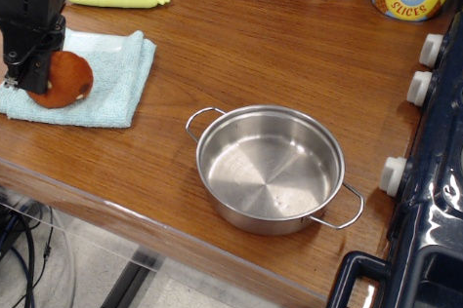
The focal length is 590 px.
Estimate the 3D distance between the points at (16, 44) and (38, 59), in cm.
2.3
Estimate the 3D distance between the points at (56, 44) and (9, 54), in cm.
6.8
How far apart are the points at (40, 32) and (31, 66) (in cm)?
2.7
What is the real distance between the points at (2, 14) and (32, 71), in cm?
4.6
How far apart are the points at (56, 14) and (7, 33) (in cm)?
3.9
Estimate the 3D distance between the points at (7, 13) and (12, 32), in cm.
1.4
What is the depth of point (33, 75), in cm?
43.0
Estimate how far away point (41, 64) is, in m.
0.42
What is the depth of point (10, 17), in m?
0.41
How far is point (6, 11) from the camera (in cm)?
40.8
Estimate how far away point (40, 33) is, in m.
0.41
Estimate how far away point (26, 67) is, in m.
0.41
